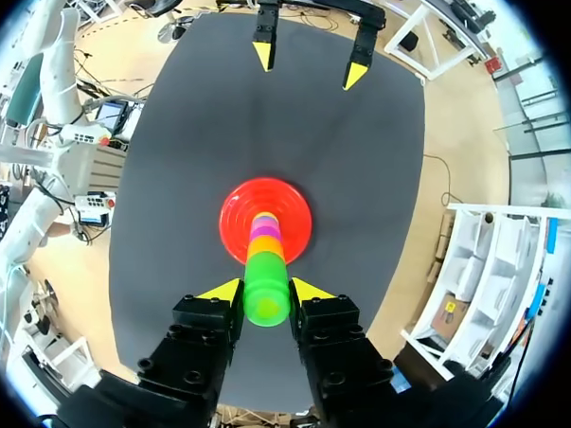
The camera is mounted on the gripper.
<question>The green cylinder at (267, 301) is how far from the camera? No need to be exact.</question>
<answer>Roughly 0.08 m</answer>
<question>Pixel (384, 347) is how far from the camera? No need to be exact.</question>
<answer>Roughly 1.30 m</answer>
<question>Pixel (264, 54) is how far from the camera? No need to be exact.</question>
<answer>Roughly 0.17 m</answer>
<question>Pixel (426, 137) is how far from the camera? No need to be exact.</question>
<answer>Roughly 1.19 m</answer>
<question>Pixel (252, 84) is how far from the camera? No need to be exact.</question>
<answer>Roughly 0.35 m</answer>
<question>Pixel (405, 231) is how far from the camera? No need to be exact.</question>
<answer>Roughly 0.41 m</answer>
